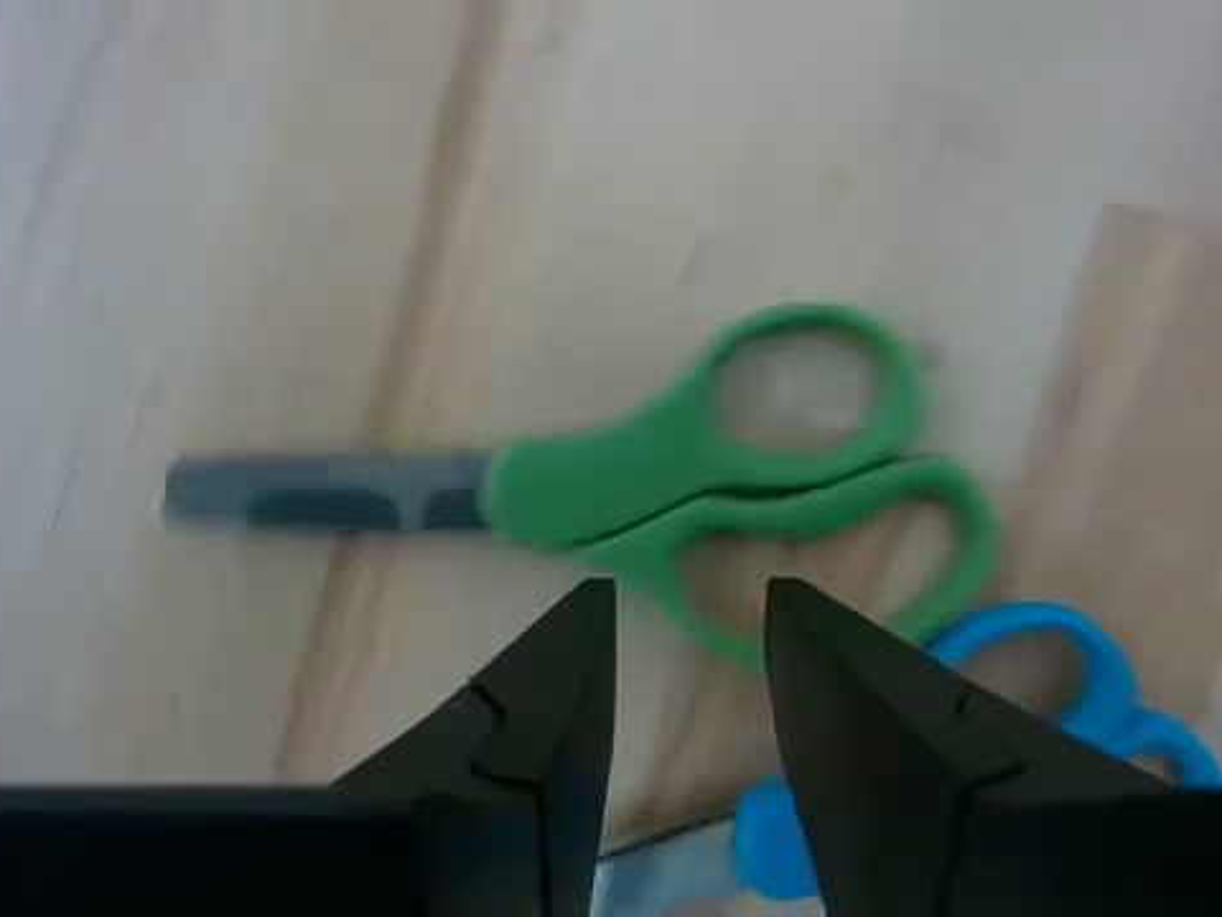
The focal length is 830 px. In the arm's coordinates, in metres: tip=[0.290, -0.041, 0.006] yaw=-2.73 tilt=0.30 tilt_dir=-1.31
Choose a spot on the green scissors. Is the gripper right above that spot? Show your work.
Green scissors: at (604, 495)
Spot straight below the gripper: (681, 583)
Gap right in the image ≈ -0.011 m
Gap up in the image ≈ 0.014 m
Image right, in the arm's axes = (cos(yaw), sin(yaw)) = (cos(-2.73), sin(-2.73)) = (-0.916, -0.400)
Image up, in the arm's axes = (-sin(yaw), cos(yaw)) = (0.400, -0.916)
Move = gap right × image right + gap up × image up = -0.011 × (-0.916, -0.400) + 0.014 × (0.400, -0.916) = (0.016, -0.008) m
Goal = tip + move = (0.290, -0.041) + (0.016, -0.008) = (0.306, -0.049) m
Length of the move = √(0.016² + (-0.008)²) = 0.018 m
Lined up (within 0.02 m)? 0.018 < 0.02, so yes
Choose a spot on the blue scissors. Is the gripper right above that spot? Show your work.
Blue scissors: at (1108, 722)
Spot straight below the gripper: (681, 583)
Gap right in the image ≈ 0.069 m
Gap up in the image ≈ -0.024 m
Image right, in the arm's axes = (cos(yaw), sin(yaw)) = (cos(-2.73), sin(-2.73)) = (-0.916, -0.400)
Image up, in the arm's axes = (-sin(yaw), cos(yaw)) = (0.400, -0.916)
Move = gap right × image right + gap up × image up = 0.069 × (-0.916, -0.400) + (-0.024) × (0.400, -0.916) = (-0.073, -0.006) m
Goal = tip + move = (0.290, -0.041) + (-0.073, -0.006) = (0.217, -0.047) m
Length of the move = √((-0.073)² + (-0.006)²) = 0.073 m
Lined up (within 0.02 m)? 0.073 ≥ 0.02, so no
